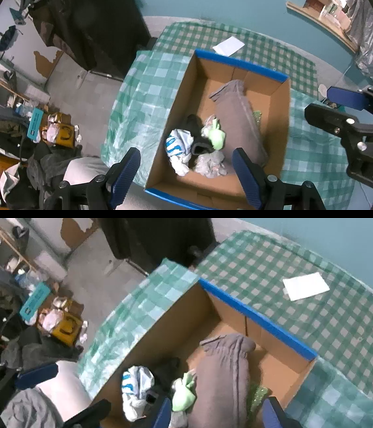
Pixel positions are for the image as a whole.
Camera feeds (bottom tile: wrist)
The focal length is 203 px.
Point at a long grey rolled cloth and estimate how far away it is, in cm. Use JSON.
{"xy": [225, 397], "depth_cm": 30.1}
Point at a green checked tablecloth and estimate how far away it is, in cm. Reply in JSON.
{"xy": [340, 338], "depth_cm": 68.0}
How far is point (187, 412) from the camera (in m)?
0.324
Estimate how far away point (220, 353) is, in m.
0.315
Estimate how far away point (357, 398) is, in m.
0.309
